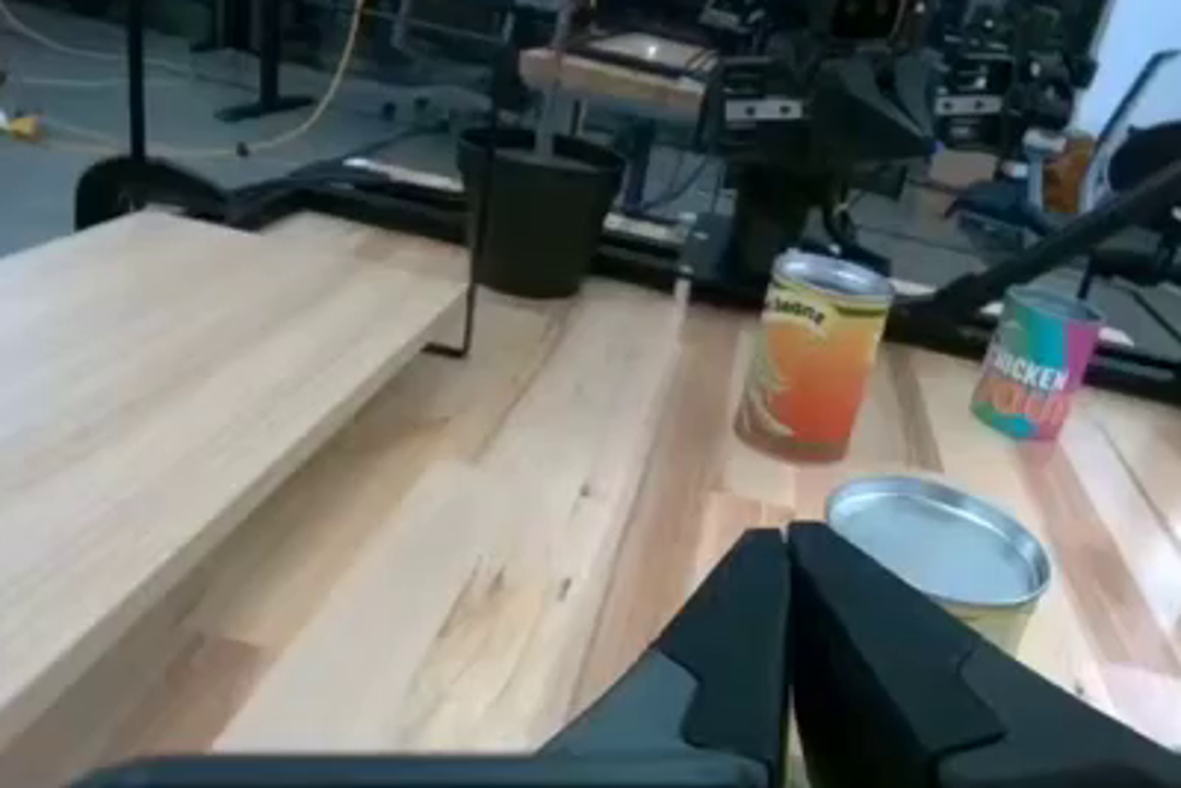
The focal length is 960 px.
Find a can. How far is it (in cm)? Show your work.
Location: (825, 302)
Opposite edges: (789, 455), (838, 260)
Size in pixels = sqrt((838 - 789)**2 + (455 - 260)**2) = 201 px
Physical size ~ 10.9 cm
Depth = focal length * physical size / size in pixels = 960 * 10.9 / 201 = 52.1 cm
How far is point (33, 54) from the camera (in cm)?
460.4
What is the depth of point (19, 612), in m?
0.25
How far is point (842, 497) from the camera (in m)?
0.29
